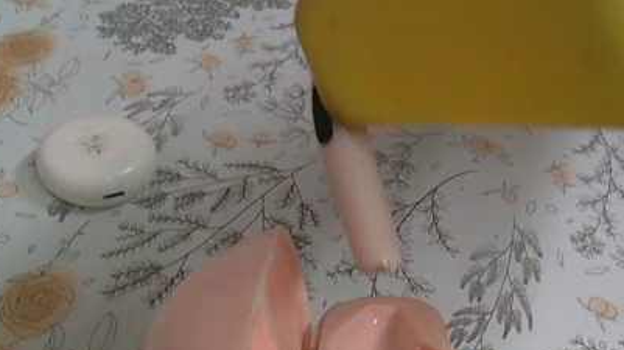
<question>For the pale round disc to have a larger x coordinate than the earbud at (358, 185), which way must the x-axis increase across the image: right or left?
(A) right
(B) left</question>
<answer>B</answer>
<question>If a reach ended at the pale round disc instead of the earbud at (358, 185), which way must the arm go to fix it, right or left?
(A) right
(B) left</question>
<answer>A</answer>
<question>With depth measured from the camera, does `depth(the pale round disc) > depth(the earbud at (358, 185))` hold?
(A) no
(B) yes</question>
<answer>B</answer>
